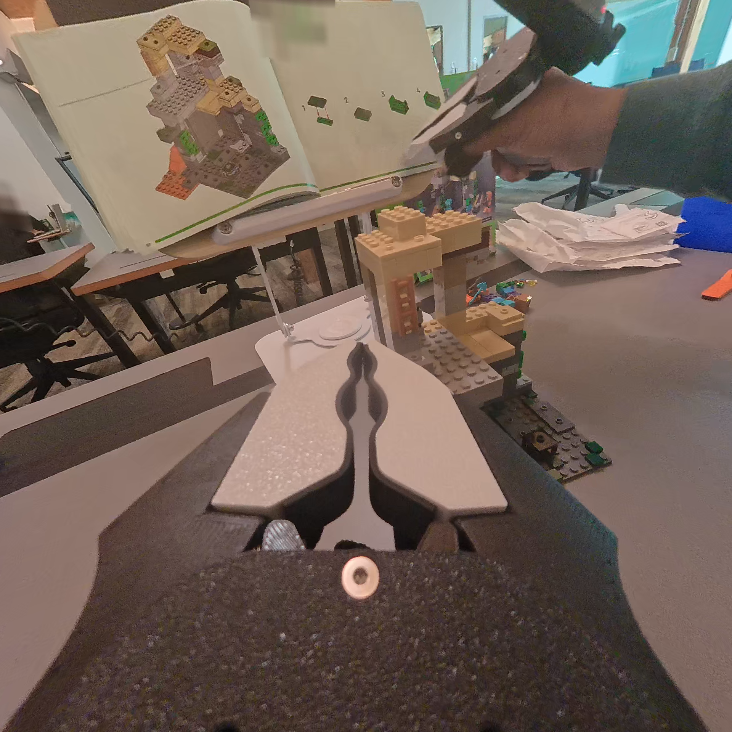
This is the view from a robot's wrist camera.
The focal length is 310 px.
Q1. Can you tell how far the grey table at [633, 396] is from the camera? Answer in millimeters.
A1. The grey table at [633, 396] sits about 259 mm away.

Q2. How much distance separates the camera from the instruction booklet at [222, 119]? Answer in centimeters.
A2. Roughly 27.9 cm.

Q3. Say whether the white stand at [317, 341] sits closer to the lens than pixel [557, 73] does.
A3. No

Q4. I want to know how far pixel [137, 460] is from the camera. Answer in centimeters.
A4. Approximately 30.6 cm.

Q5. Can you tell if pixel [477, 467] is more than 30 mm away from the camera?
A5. Yes

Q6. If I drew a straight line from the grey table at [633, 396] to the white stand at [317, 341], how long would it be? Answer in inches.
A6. Somewhere around 13.4 in.

